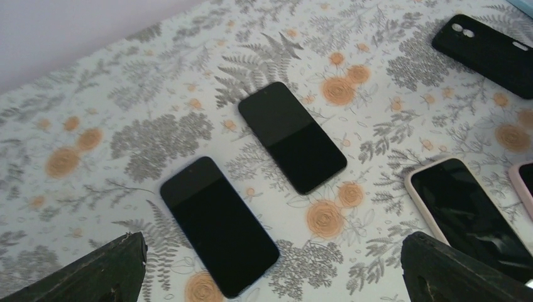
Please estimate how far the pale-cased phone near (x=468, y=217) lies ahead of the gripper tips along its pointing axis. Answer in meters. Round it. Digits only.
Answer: 0.16
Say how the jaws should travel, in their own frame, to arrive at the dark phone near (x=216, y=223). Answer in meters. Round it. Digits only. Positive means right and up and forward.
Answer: [-0.06, -0.12, 0.16]
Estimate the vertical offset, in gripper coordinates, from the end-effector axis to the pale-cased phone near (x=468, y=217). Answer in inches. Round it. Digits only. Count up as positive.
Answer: -4
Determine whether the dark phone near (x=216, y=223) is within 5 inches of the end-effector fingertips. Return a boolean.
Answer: False
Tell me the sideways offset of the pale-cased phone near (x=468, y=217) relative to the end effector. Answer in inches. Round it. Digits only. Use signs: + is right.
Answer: 8
